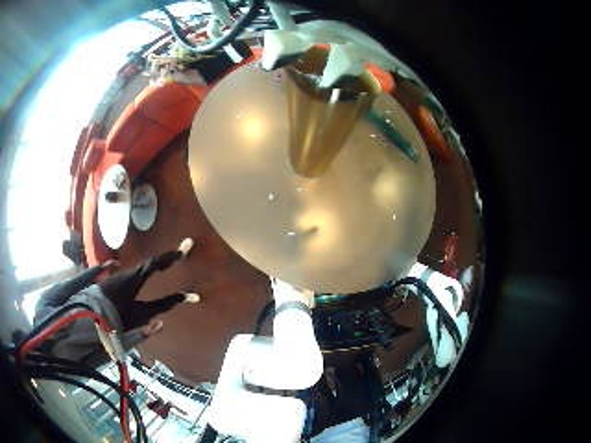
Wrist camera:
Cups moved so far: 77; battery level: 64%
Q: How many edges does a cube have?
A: Twelve edges
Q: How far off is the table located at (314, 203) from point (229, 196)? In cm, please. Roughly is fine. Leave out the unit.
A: 23
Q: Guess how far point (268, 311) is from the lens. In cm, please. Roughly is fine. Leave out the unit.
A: 52
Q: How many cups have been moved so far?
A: 77 cups have been moved so far.
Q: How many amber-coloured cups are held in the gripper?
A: One cup
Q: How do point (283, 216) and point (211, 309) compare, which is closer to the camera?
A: point (283, 216)
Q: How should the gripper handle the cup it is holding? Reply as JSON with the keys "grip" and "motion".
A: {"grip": "gentle but firm, so it neither slips nor gets crushed", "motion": "slow and steady, lowering it upright before letting go"}
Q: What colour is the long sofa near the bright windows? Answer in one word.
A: Red
